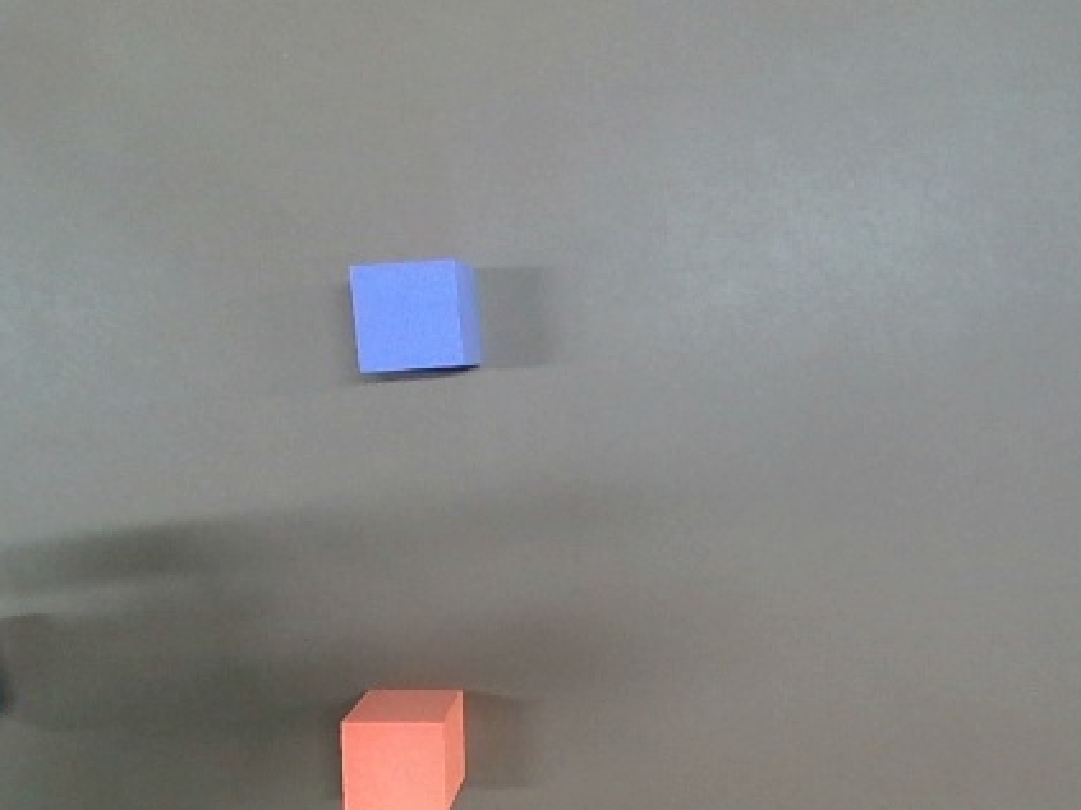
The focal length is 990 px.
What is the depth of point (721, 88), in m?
0.592
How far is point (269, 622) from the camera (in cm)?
64.2
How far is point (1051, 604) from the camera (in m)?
0.634
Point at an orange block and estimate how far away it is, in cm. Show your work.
Location: (402, 732)
Endpoints: (343, 753), (463, 753)
Size in pixels = 463 − 343 = 120 px
Real size ≈ 7.1 cm
Distance from the camera = focal length × real size ÷ size in pixels = 990 × 7.1 ÷ 120 = 58.6 cm
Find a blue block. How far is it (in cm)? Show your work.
Location: (412, 307)
Endpoints: (355, 320), (475, 313)
Size in pixels = √((475 − 355)² + (320 − 313)²) = 120 px
Real size ≈ 6.6 cm
Distance from the camera = focal length × real size ÷ size in pixels = 990 × 6.6 ÷ 120 = 54.5 cm
